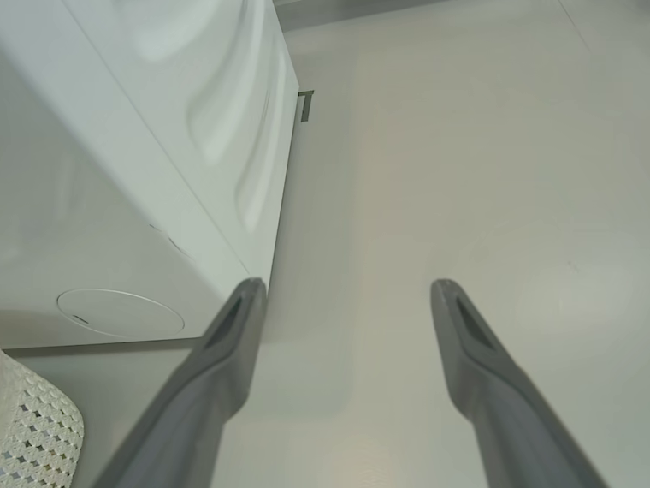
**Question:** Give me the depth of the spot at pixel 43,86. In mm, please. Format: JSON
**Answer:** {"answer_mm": 209}

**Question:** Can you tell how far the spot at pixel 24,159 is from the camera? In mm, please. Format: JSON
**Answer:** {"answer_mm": 243}

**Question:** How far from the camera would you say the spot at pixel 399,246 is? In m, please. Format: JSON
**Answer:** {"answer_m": 0.491}

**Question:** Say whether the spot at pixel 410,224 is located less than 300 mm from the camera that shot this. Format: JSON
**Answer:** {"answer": false}

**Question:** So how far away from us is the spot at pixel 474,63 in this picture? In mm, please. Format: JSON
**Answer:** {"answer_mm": 703}

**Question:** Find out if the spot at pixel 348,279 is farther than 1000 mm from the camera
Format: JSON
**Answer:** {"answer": false}

